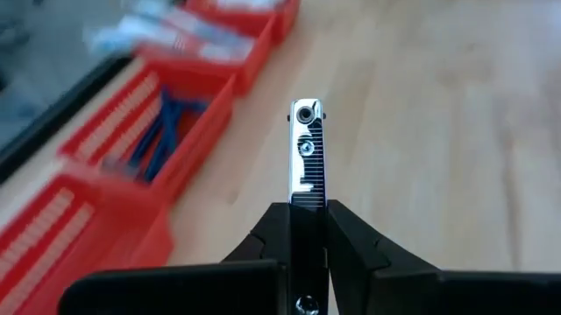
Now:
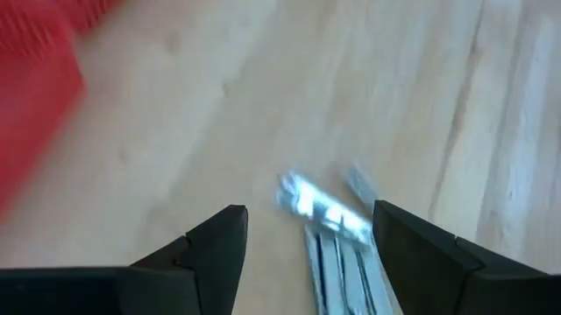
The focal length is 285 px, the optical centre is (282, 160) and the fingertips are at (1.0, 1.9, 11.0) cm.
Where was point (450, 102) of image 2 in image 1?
[497, 188]
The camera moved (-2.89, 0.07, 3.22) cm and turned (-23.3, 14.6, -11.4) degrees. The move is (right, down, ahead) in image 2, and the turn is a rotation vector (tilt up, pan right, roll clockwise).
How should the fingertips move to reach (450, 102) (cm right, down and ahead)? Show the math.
Match in image 1: (497, 188)
Lens distortion: small
With the camera's turn undone = (497, 188) rotated by (23.3, -14.6, 11.4) degrees = (404, 105)
Disparity in x = 404 − 450 = -46 px
Pixels from centre = 404 − 282 = 122 px
Depth = (focal length × move right − pixels from centre × move ahead) ÷ disparity = (285 × (-2.89) − 122 × 3.22) ÷ (-46) = (-823.65 − 392.84) ÷ (-46) = -1216.49 ÷ (-46) = 26.4 cm
Right of the camera ≈ 15.7 cm
Down from the camera ≈ -5.4 cm
From the fingertips = (right, down, depth) − fingertips = (15.7, -5.4, 26.4) − (1.0, 1.9, 11.0) = (14.7, -7.3, 15.4) cm
If I closed now, would that point be between the fingertips? no
